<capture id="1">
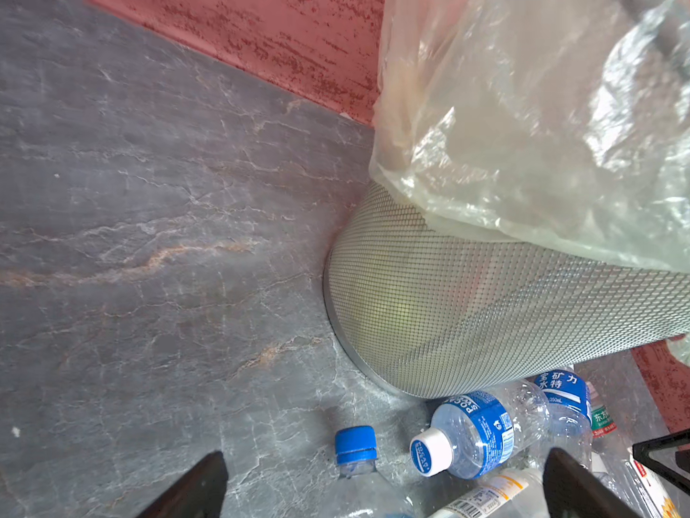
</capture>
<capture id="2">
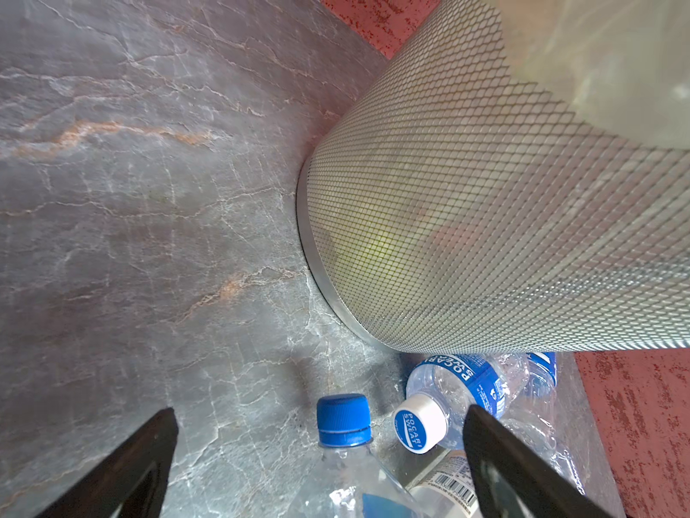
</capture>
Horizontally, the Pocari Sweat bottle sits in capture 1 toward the right.
